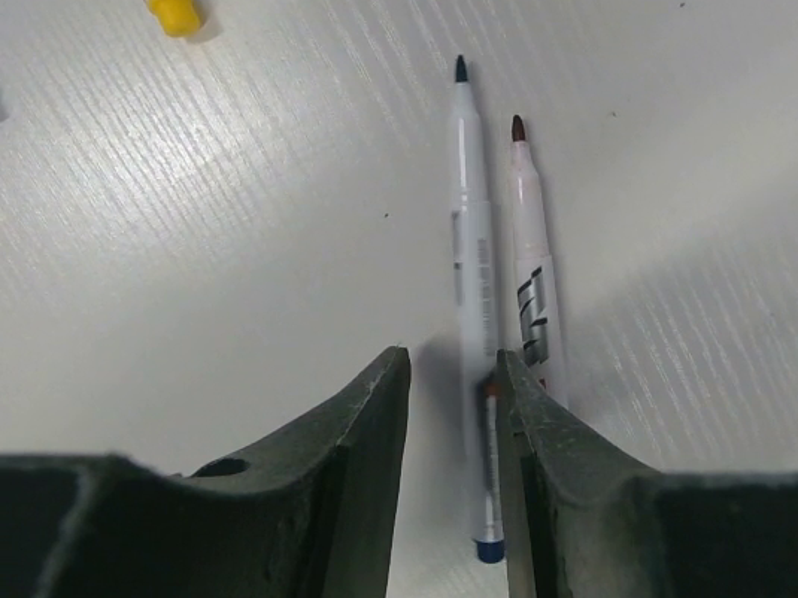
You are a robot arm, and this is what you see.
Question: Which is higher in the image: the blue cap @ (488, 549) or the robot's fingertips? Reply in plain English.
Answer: The robot's fingertips are higher in the image.

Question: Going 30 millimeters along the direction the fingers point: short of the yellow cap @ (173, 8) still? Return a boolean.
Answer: true

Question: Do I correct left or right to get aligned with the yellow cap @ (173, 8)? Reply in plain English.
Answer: That's left.

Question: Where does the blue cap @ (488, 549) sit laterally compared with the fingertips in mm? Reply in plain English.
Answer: 3 millimeters to the right, more or less.

